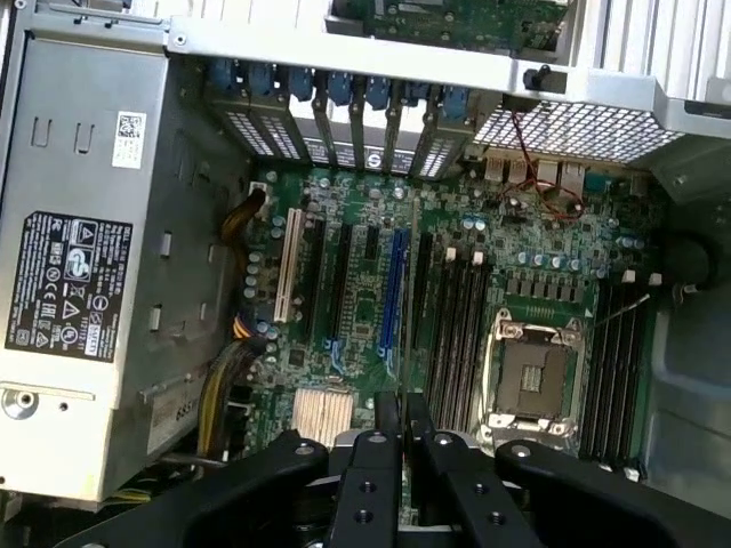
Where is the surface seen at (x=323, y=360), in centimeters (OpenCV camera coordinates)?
(-3.2, 6.3, 35.0)

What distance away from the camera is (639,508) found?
0.081 meters

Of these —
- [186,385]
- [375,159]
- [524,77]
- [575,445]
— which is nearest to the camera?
[524,77]

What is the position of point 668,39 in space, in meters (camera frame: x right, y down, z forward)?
(0.258, -0.204, 0.377)

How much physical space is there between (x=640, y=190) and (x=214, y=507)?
0.353 metres

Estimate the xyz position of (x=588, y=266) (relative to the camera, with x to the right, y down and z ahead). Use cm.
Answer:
(17.6, -1.0, 35.1)

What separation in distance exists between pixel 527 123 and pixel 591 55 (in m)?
0.170

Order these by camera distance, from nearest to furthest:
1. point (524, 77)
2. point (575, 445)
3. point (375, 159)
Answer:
point (524, 77) < point (375, 159) < point (575, 445)

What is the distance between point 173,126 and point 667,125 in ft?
0.795

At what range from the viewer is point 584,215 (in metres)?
0.352

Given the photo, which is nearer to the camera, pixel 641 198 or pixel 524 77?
pixel 524 77

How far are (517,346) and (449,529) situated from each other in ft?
0.932

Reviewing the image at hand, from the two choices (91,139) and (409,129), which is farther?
(409,129)

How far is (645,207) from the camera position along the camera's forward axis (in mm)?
352

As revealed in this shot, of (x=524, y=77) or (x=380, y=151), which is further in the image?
(x=380, y=151)

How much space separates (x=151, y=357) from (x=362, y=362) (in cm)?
16.4

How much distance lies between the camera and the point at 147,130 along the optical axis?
20.6cm

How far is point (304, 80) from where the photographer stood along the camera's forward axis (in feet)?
0.752

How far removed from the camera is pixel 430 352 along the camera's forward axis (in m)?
0.349

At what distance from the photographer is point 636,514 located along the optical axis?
80 millimetres

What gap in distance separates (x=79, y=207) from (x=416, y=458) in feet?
0.612

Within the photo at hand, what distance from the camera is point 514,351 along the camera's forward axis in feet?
1.139

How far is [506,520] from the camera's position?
0.075 m
